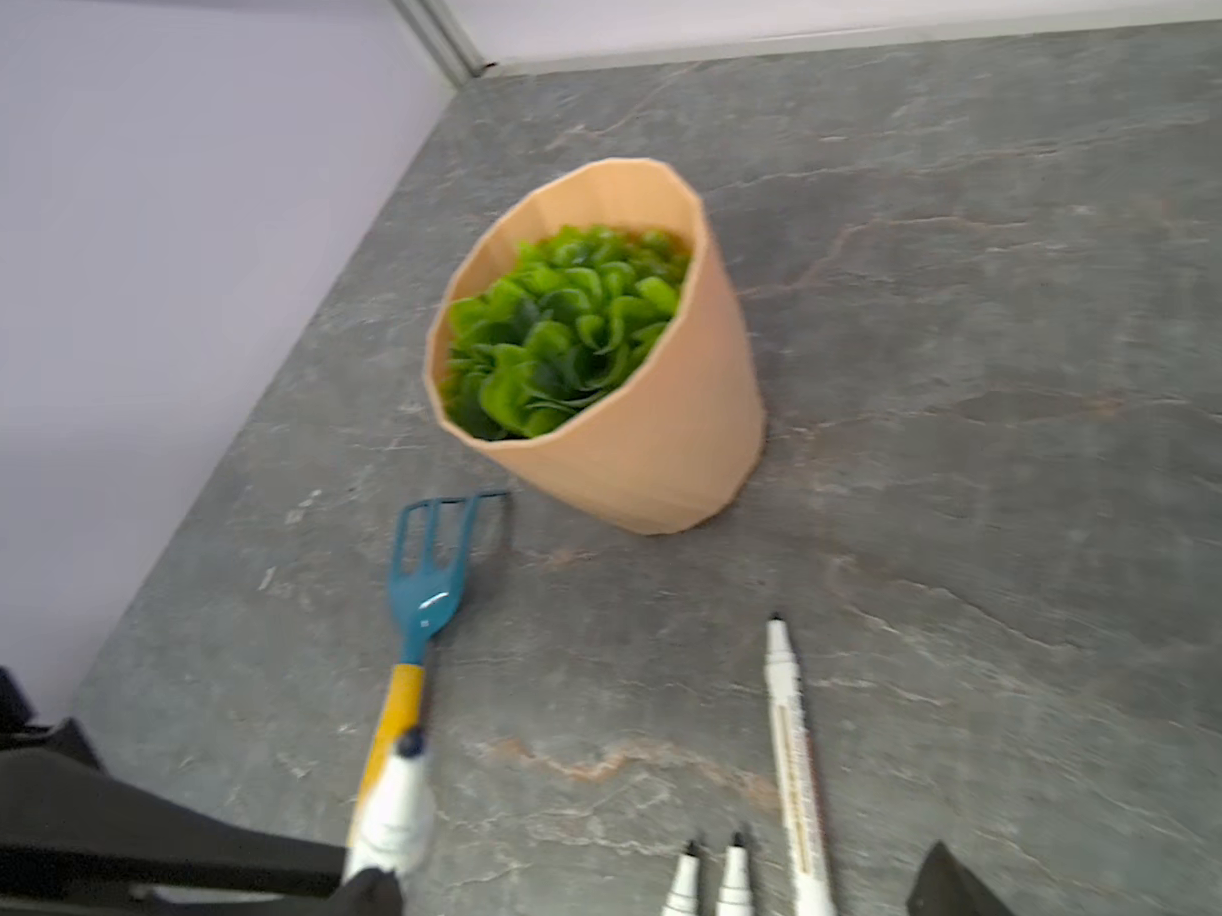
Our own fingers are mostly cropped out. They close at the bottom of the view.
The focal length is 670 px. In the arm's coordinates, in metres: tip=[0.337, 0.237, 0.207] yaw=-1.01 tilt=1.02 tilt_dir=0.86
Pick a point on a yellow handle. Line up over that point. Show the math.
Yellow handle: pixel (400, 706)
Spot straight below the gripper: (881, 897)
Error right in the picture ≈ -0.243 m
Error up in the picture ≈ 0.089 m
Picture right, in the arm's axes = (cos(yaw), sin(yaw)) = (cos(-1.01), sin(-1.01)) = (0.532, -0.847)
Picture up, in the arm's axes = (-sin(yaw), cos(yaw)) = (0.847, 0.532)
Move = error right × picture right + error up × picture up = -0.243 × (0.532, -0.847) + 0.089 × (0.847, 0.532) = (-0.054, 0.253) m
New position = tip + move = (0.337, 0.237) + (-0.054, 0.253) = (0.283, 0.490) m
Length of the move = √((-0.054)² + 0.253²) = 0.259 m
Lined up before moving (within 0.02 m)? 0.259 ≥ 0.02, so no
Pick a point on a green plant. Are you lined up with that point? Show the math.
Green plant: pixel (625, 359)
Spot straight below the gripper: (881, 897)
Error right in the picture ≈ -0.051 m
Error up in the picture ≈ 0.174 m
Picture right, in the arm's axes = (cos(yaw), sin(yaw)) = (cos(-1.01), sin(-1.01)) = (0.532, -0.847)
Picture up, in the arm's axes = (-sin(yaw), cos(yaw)) = (0.847, 0.532)
Move = error right × picture right + error up × picture up = -0.051 × (0.532, -0.847) + 0.174 × (0.847, 0.532) = (0.120, 0.136) m
New position = tip + move = (0.337, 0.237) + (0.120, 0.136) = (0.457, 0.373) m
Length of the move = √(0.120² + 0.136²) = 0.181 m
Lined up (within 0.02 m)? 0.181 ≥ 0.02, so no
